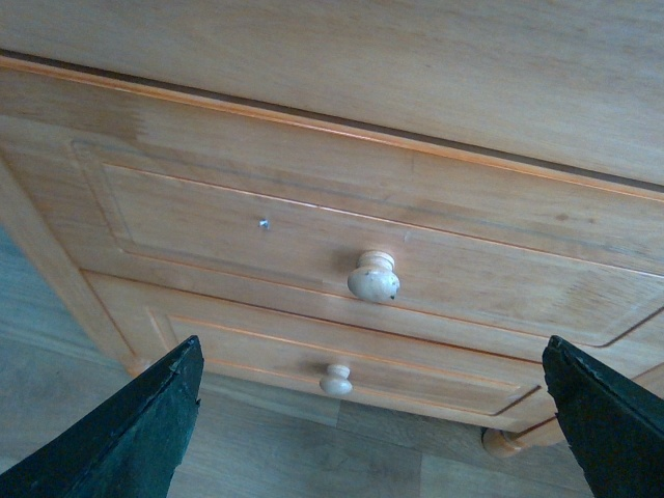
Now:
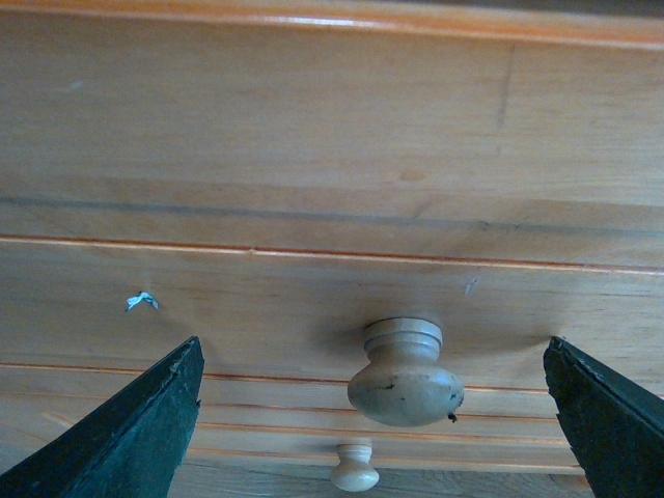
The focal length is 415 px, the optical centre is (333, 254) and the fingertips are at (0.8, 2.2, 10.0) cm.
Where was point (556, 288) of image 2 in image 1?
[442, 242]
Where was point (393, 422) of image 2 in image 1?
[365, 295]
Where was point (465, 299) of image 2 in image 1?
[404, 243]
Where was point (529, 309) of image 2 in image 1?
[433, 253]
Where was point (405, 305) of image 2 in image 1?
[378, 243]
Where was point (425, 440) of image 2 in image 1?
[385, 364]
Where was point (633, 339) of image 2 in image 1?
[483, 279]
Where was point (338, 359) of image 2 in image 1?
[343, 275]
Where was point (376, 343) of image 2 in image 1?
[363, 260]
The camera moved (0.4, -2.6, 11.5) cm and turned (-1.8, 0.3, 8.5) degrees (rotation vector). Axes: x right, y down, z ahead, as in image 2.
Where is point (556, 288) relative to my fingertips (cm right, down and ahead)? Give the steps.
In image 1: (442, 242)
Lens distortion: small
Without the rotation = (442, 242) rotated by (1.8, -0.3, -8.5) degrees = (436, 213)
Shift in x = 436 − 556 = -120 px
Pixels from centre = 436 − 333 = 103 px
Depth = (focal length × move right − pixels from centre × move ahead) / shift = (415 × 0.4 − 103 × 11.5) / (-120) = (166 − 1184.5) / (-120) = -1018.5 / (-120) = 8.5 cm
Right of the camera = (x − centre x) × depth / focal length = (556 − 333) × 8.5 / 415 = 4.6 cm
Down from the camera = (y − centre y) × depth / focal length = (288 − 254) × 8.5 / 415 = 0.7 cm
From the fingertips = (right, down, depth) − fingertips = (4.6, 0.7, 8.5) − (0.8, 2.2, 10.0) = (3.8, -1.5, -1.5) cm
If I closed now, would that point be between the fingertips? no
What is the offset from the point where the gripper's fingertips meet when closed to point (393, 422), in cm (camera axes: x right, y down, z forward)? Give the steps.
In image 1: (365, 295)
Lens distortion: small
Without the rotation = (365, 295) rotated by (1.8, -0.3, -8.5) degrees = (367, 277)
Shift in y = 277 − 422 = -145 px
Pixels from centre = 277 − 254 = 23 px
Depth = (focal length × move down − pixels from centre × move ahead) / shift = (415 × (-2.6) − 23 × 11.5) / (-145) = (-1079 − 264.5) / (-145) = -1343.5 / (-145) = 9.3 cm
Right of the camera = (x − centre x) × depth / focal length = (393 − 333) × 9.3 / 415 = 1.3 cm
Down from the camera = (y − centre y) × depth / focal length = (422 − 254) × 9.3 / 415 = 3.8 cm
From the fingertips = (right, down, depth) − fingertips = (1.3, 3.8, 9.3) − (0.8, 2.2, 10.0) = (0.5, 1.6, -0.7) cm
If I closed now, would that point be between the fingertips? yes
